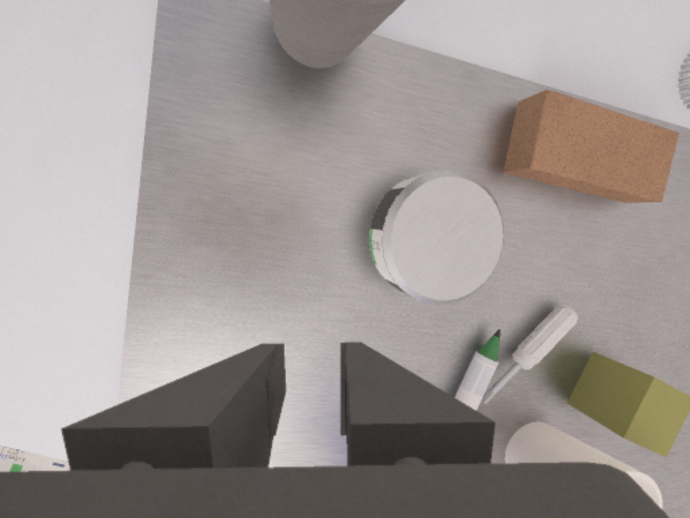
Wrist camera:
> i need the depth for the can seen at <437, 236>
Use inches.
Approximately 8.8 inches.
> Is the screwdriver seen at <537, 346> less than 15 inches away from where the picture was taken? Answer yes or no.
Yes
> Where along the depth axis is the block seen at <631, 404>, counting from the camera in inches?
About 10.6 inches from the camera.
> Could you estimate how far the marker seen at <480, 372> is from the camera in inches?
I'd say 10.5 inches.
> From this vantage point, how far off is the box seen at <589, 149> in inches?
The depth is 9.8 inches.
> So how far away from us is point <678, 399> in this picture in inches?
10.7 inches or so.
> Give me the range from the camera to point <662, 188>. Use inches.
10.6 inches or so.
